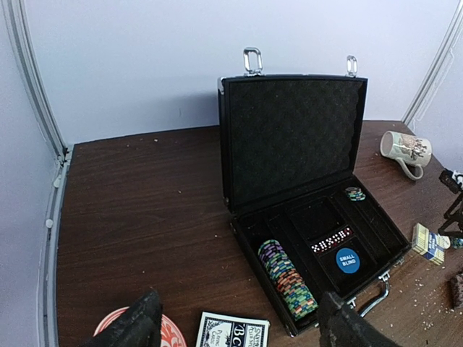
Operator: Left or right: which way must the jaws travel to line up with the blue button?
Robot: Right
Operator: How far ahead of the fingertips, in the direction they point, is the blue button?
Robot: 0.223 meters
